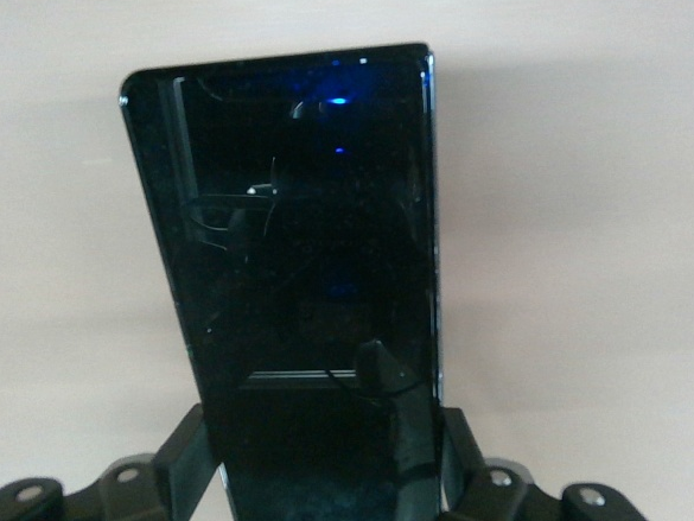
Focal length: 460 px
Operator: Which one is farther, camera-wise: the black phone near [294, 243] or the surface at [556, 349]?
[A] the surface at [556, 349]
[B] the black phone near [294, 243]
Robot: [A] the surface at [556, 349]
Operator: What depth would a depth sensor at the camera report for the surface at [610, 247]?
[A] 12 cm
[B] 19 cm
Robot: [B] 19 cm
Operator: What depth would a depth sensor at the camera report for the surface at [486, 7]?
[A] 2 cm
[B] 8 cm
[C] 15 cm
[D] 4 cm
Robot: [C] 15 cm
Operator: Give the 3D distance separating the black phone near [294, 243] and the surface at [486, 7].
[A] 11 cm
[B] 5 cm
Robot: [A] 11 cm
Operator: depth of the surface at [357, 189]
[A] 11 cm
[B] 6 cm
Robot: [A] 11 cm
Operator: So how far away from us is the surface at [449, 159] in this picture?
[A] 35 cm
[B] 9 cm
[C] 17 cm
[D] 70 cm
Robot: [C] 17 cm
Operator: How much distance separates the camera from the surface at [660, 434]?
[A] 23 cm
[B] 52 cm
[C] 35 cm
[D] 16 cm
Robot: [A] 23 cm
